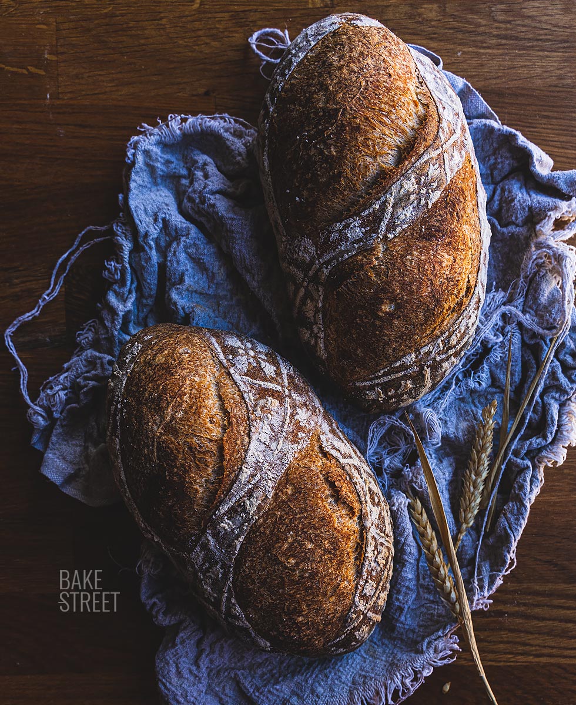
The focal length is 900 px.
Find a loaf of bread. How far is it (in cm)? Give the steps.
Location: (373, 208)
Opposite edges: (342, 16), (407, 402)
Size in pixels = √((407 − 342)² + (402 − 16)²) = 391 px
Physical size ≈ 23.6 cm
Distance = focal length × physical size ÷ size in pixels = 900 × 23.6 ÷ 391 = 54.3 cm
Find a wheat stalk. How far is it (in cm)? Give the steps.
Location: (476, 472)
Opposite edges: (456, 550), (492, 402)
Size in pixels = √((492 − 456)² + (550 − 402)²) = 152 px
Physical size ≈ 10.0 cm
Distance = focal length × physical size ÷ size in pixels = 900 × 10.0 ÷ 152 = 59.2 cm
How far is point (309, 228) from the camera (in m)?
0.550
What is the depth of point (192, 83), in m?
0.637
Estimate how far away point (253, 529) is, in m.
0.536
